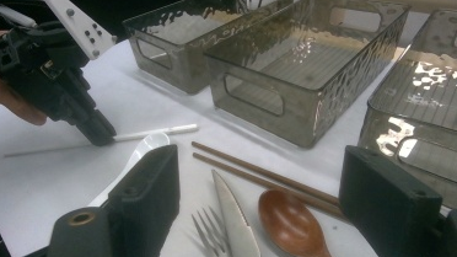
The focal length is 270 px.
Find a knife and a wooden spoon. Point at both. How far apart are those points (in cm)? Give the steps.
Knife: pixel (240, 225), depth ≈ 21.8 cm
Wooden spoon: pixel (301, 234), depth ≈ 20.6 cm
Offset in the image plane ≈ 4.7 cm
Depth offset = 21.8 − 20.6 = 1.2 cm
Total distance = √(offset in the image plane² + depth offset²) = √(4.7² + 1.2²) = 4.9 cm
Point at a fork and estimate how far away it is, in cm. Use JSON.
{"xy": [213, 237], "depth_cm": 22.8}
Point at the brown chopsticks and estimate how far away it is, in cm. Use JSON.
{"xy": [264, 175], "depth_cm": 27.3}
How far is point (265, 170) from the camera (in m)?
0.27
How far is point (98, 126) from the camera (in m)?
0.31
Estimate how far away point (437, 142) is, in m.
0.20
